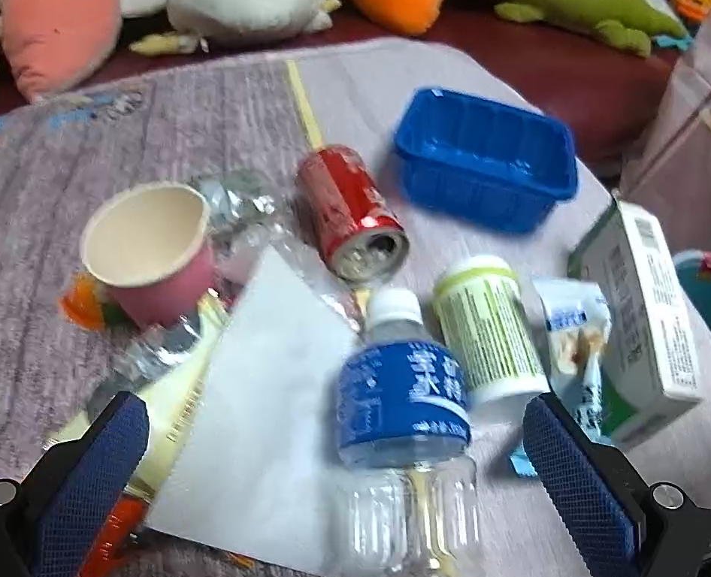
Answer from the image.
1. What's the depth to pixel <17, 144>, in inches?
16.2 in.
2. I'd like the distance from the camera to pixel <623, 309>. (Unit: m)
0.233 m.
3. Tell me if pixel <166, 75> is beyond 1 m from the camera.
No.
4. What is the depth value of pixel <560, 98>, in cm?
66.2 cm.
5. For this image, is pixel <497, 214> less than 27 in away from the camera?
Yes.
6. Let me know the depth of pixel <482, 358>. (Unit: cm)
22.8 cm.
